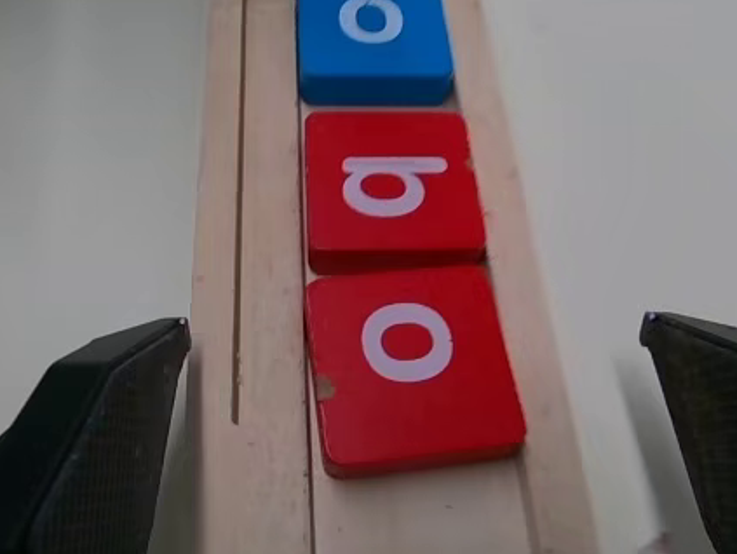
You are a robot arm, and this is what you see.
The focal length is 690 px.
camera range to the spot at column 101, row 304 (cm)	12.3
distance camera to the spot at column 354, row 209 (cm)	12.5
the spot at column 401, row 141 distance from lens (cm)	13.5
